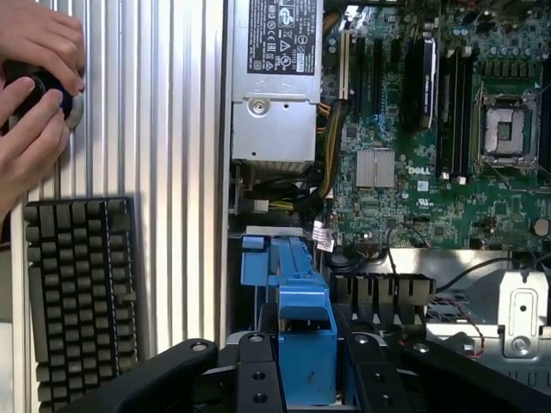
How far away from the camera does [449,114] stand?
0.382 m

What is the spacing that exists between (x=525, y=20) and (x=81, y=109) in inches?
21.54

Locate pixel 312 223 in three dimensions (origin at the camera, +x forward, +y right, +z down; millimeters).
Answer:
(354, 39, 13)

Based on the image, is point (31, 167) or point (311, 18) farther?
point (31, 167)

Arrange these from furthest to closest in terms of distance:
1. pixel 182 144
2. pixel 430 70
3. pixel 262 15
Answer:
pixel 182 144, pixel 430 70, pixel 262 15

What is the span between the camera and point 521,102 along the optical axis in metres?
0.400

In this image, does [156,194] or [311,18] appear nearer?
[311,18]

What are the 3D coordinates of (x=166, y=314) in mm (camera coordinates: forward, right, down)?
(434, -139, 134)

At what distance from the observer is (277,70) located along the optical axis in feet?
0.827

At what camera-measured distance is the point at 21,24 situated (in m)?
0.370

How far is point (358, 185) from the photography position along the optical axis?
39.4 centimetres

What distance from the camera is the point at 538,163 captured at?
0.401 metres

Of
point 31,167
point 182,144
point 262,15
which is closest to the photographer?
point 262,15

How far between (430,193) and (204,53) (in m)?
0.325

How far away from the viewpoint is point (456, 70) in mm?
370

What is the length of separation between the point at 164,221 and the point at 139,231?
1.32 inches

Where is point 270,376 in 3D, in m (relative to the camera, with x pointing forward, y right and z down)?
(0.085, -0.001, 0.042)

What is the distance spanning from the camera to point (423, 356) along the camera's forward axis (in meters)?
0.096

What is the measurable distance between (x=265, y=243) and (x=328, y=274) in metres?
0.159

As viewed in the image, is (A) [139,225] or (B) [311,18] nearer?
(B) [311,18]

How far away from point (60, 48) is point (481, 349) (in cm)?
51.1

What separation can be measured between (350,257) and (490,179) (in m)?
0.193

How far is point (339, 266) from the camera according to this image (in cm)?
39.8
